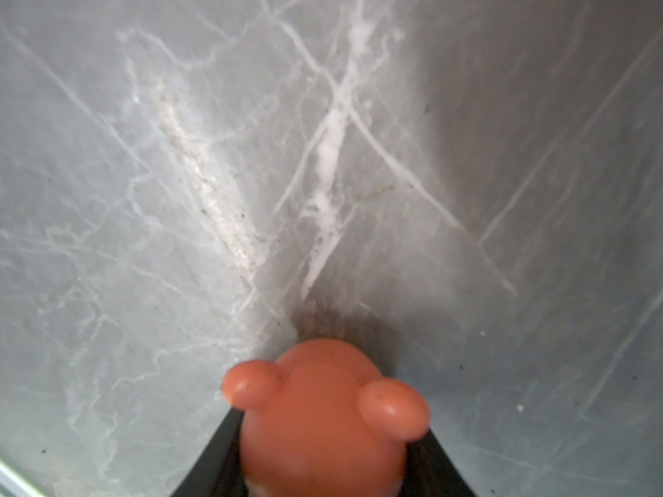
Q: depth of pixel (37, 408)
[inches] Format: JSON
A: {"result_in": 4.2}
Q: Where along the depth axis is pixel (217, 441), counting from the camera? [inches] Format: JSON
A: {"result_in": 2.8}
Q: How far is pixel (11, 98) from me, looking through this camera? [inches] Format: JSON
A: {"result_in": 2.6}
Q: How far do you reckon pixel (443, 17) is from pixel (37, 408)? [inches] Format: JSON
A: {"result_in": 7.0}
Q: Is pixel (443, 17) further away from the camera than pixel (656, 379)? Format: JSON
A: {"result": false}
